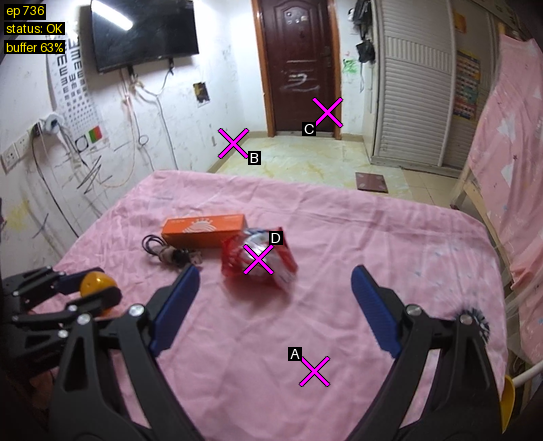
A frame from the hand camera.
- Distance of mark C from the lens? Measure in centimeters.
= 225.1
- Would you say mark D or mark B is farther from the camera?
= mark B
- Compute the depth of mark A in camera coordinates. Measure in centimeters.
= 11.3
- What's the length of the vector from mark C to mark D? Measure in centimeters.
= 251.6
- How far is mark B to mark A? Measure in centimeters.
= 239.6
